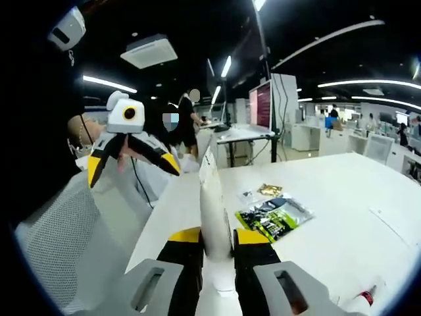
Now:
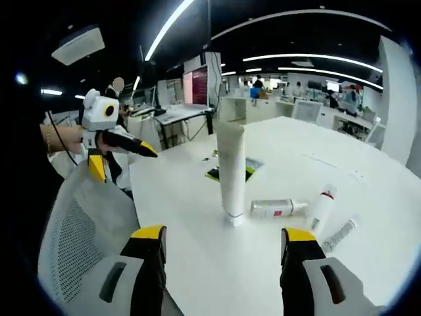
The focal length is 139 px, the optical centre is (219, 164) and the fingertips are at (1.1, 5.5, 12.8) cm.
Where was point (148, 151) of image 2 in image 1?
[169, 165]
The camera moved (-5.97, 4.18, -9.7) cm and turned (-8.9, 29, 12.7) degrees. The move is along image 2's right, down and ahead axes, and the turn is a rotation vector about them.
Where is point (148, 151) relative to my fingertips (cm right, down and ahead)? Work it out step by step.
In image 1: (169, 165)
Lens distortion: small
With the camera's turn undone = (169, 165) rotated by (8.9, -29, -12.7) degrees = (60, 165)
Parallax in x = 60 - 148 = -88 px
Pixels from centre = 60 - 219 = -159 px
Depth = (focal length * move right - pixels from centre * move ahead) / parallax = (139 * (-5.97) - (-159) * (-9.7)) / (-88) = (-829.83 - 1542.3) / (-88) = -2372.13 / (-88) = 27.0 cm
Right of the camera: about -15.1 cm
Down from the camera: about -2.9 cm
Offset = (right, down, depth) - fingertips = (-15.1, -2.9, 27.0) - (1.1, 5.5, 12.8) = (-16.2, -8.4, 14.2) cm
Between the fingers? no
